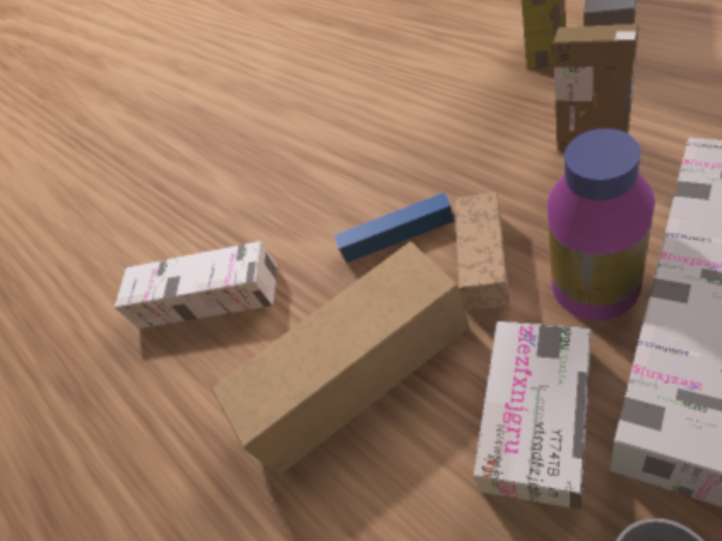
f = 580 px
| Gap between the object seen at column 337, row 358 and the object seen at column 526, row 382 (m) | 0.021 |
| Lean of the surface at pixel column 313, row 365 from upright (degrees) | 90 |
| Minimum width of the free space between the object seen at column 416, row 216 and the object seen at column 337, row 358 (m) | 0.040 |
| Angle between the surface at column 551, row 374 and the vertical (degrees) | 90 |
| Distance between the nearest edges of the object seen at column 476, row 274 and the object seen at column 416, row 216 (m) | 0.004 |
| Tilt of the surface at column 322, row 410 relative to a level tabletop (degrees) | 90 |
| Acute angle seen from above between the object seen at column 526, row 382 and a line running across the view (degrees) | 75 |
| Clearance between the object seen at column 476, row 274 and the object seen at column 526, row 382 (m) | 0.023 |
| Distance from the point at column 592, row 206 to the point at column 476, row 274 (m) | 0.083 |
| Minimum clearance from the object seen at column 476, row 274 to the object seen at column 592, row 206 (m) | 0.024 |
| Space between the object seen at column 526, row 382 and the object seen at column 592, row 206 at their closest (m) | 0.019 |
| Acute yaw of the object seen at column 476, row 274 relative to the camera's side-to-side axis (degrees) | 86 |
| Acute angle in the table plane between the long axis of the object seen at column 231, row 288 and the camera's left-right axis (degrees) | 0 |
